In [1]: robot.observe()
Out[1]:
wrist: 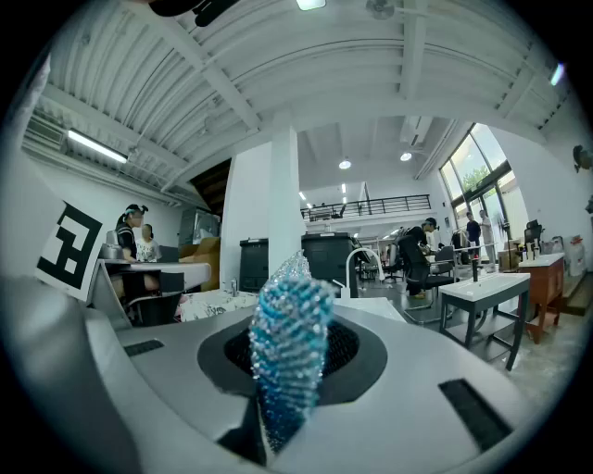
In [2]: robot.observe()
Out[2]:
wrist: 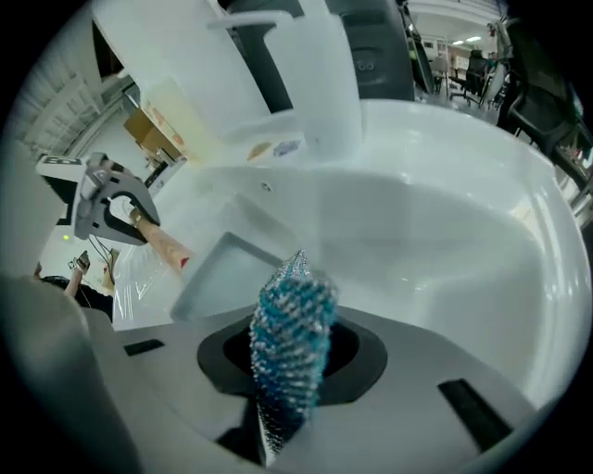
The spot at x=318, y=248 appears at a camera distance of 0.7 ft.
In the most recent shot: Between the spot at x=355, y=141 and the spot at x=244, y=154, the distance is 0.6 ft.
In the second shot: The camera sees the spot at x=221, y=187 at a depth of 0.9 ft.
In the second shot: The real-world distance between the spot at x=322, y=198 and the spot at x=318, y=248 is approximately 0.3 ft.
